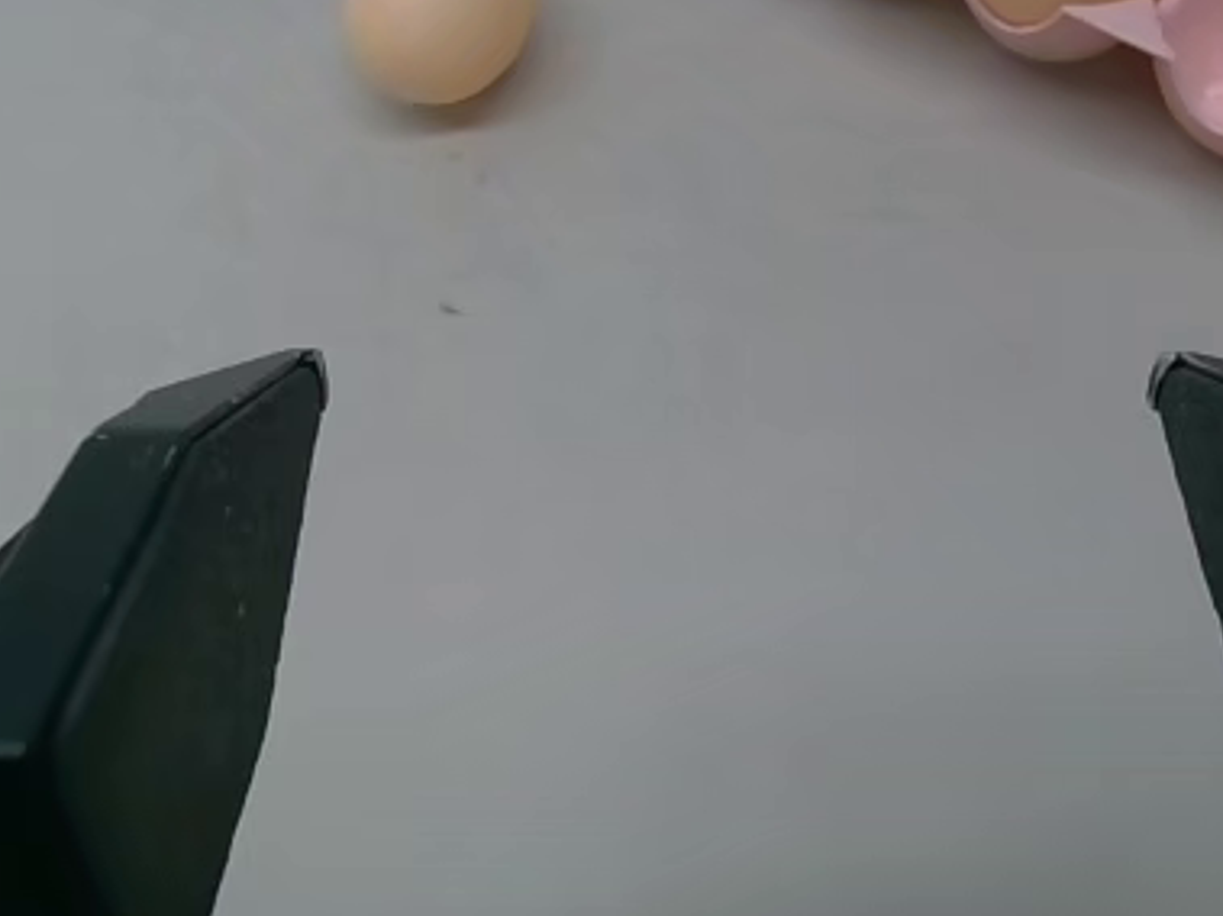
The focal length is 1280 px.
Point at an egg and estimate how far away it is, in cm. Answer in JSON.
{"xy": [437, 11], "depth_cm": 24.0}
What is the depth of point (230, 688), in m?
0.079
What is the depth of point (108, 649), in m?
0.063
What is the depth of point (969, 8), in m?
0.271
